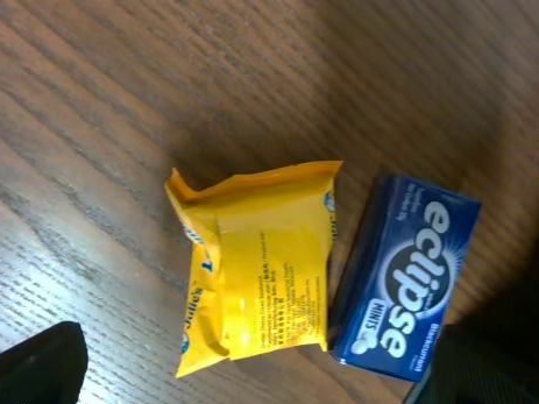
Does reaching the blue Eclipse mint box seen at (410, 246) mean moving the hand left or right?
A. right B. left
A
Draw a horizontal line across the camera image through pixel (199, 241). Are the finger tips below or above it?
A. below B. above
A
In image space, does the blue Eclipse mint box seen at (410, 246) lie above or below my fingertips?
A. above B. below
A
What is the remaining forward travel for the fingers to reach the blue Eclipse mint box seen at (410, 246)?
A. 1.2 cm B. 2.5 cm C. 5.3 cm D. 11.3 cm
C
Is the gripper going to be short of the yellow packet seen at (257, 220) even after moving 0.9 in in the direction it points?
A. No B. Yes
B
